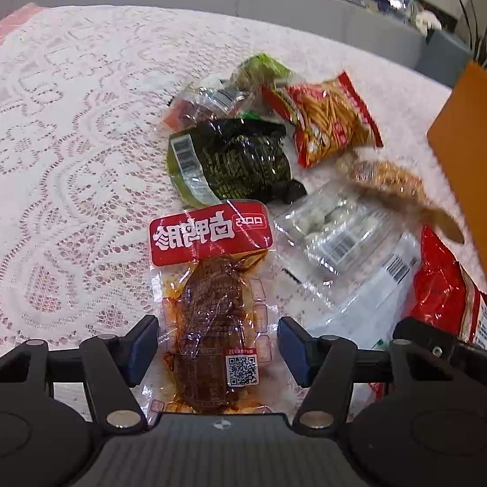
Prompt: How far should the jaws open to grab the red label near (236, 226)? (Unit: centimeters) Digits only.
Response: 2.7

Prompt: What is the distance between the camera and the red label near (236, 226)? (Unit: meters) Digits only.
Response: 0.165

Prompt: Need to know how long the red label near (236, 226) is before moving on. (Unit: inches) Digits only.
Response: 2.6

